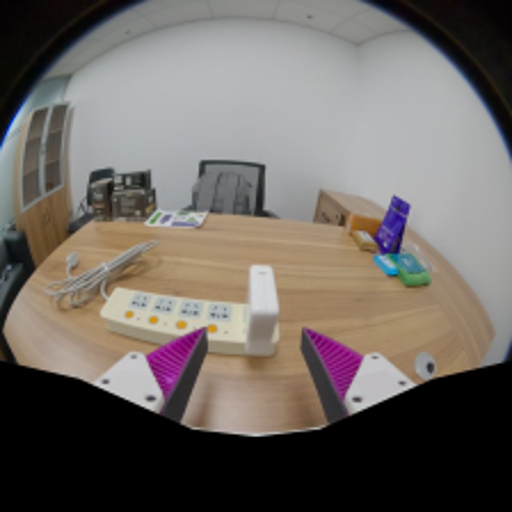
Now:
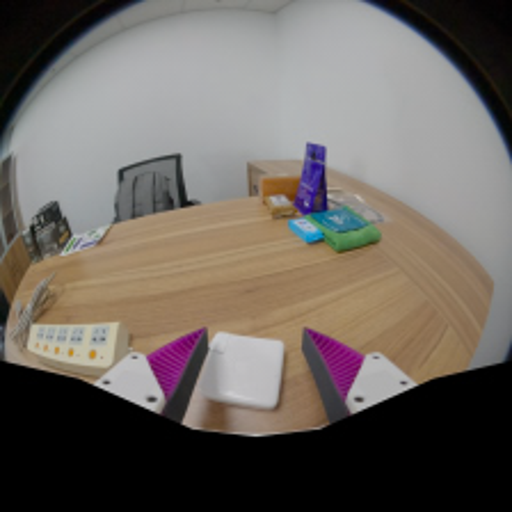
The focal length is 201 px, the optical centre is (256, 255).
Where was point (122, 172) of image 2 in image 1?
[204, 164]
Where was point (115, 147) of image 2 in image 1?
[194, 137]
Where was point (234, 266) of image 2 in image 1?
[342, 280]
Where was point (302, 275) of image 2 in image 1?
[387, 297]
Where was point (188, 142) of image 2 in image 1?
[266, 155]
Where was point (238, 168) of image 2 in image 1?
[306, 191]
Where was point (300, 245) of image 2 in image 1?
[382, 276]
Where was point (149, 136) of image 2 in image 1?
[231, 137]
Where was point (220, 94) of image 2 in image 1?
[304, 117]
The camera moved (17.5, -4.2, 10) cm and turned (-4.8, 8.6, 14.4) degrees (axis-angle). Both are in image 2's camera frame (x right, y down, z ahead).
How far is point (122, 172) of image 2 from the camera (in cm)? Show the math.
In image 1: (204, 164)
Lens distortion: too large to triangulate
Depth by eye: about 90.5 cm
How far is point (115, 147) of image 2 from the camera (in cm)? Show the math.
In image 1: (194, 137)
Lens distortion: too large to triangulate
Depth by eye: about 110.6 cm
